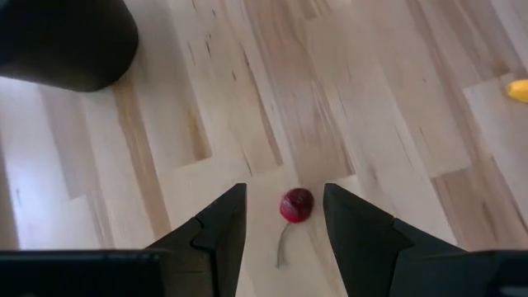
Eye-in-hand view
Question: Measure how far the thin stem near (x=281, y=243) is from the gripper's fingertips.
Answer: 8.4 cm.

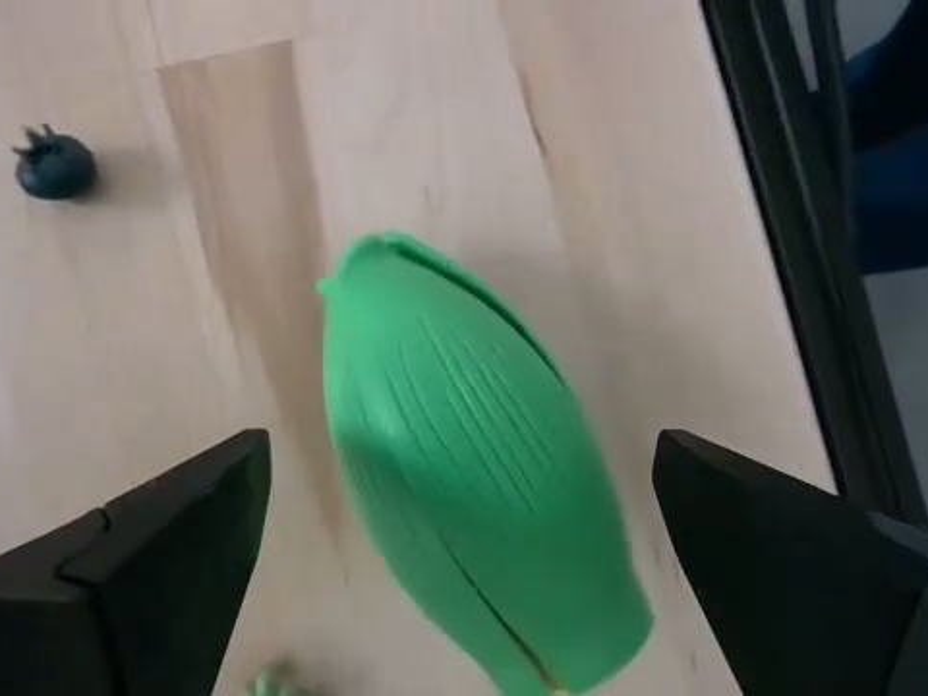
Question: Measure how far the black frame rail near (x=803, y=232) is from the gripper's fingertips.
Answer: 11.7 cm.

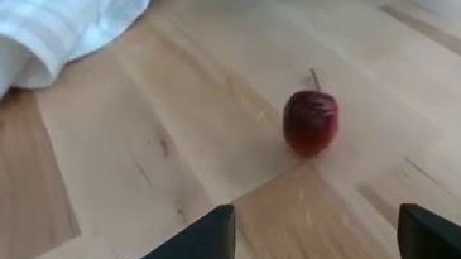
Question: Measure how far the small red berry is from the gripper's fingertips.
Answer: 4.6 cm.

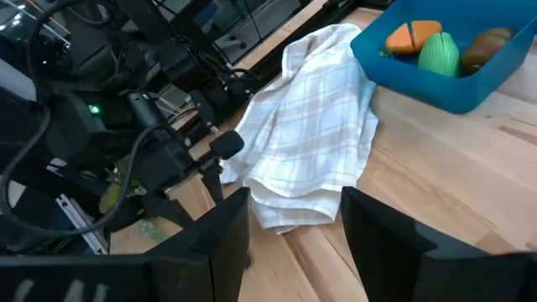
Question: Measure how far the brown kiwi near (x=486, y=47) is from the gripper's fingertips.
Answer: 33.6 cm.

